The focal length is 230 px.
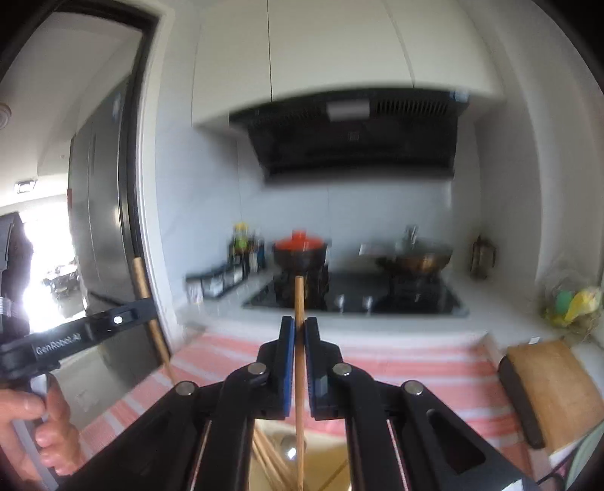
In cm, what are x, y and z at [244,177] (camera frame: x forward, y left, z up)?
(116.0, 28.3, 44.4)

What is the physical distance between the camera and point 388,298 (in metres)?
0.737

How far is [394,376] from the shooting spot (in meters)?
0.447

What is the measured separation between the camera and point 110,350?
3.207ft

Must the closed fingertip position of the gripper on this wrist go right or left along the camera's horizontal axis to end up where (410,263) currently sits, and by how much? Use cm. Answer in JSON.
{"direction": "right", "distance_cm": 34.0}

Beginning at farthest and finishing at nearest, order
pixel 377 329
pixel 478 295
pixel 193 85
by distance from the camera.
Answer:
1. pixel 193 85
2. pixel 478 295
3. pixel 377 329

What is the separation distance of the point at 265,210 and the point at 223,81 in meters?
0.684

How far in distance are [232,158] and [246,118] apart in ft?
1.333

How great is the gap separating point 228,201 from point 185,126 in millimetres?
441

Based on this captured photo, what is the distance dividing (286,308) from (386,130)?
2.481 feet

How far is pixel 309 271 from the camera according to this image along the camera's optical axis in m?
0.855

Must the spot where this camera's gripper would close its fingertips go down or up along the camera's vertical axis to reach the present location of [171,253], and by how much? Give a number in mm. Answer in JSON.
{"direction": "up", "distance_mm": 63}

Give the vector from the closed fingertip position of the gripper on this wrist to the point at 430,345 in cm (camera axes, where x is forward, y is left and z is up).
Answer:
(37.6, -34.3, -18.3)

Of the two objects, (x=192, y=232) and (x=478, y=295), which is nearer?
(x=478, y=295)

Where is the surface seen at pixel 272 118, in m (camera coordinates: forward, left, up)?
(0.735, 0.093, 0.523)

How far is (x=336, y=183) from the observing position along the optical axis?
1.037 metres

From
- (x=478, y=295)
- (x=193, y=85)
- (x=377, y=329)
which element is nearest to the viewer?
(x=377, y=329)

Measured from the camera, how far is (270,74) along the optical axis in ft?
2.070

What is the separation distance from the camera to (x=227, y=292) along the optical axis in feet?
2.980

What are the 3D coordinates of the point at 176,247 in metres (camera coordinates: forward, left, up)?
(0.774, 0.447, 0.051)

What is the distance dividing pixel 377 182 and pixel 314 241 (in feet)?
1.433

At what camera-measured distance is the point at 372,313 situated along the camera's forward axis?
0.656m

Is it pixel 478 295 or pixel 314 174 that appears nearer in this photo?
pixel 478 295

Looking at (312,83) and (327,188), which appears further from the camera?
(327,188)

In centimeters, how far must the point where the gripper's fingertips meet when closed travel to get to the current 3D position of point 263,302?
68.4

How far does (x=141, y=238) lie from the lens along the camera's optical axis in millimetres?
639

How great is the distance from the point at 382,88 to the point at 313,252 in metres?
0.627
